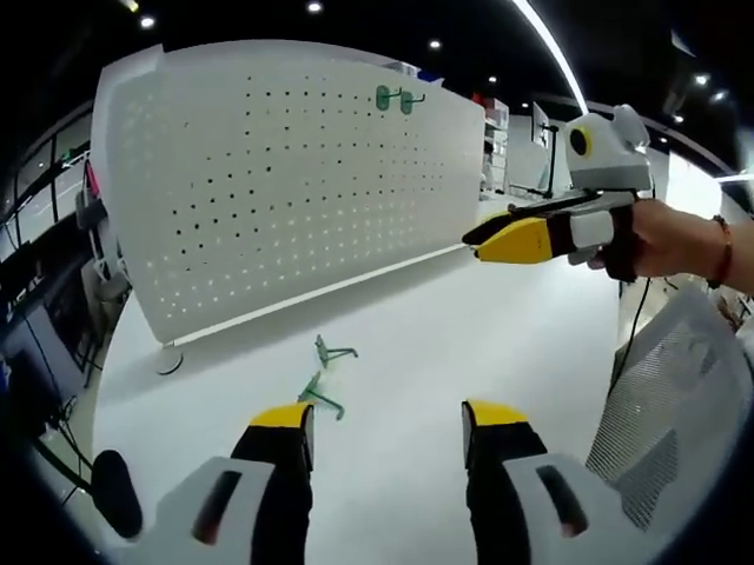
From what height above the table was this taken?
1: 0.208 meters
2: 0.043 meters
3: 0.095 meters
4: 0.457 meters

1

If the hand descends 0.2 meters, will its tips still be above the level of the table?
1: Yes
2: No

2

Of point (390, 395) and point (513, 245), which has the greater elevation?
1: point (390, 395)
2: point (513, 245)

2

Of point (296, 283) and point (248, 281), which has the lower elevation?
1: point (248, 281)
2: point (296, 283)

2

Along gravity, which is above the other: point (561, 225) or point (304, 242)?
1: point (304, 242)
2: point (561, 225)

2

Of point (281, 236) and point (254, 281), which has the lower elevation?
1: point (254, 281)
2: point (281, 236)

1

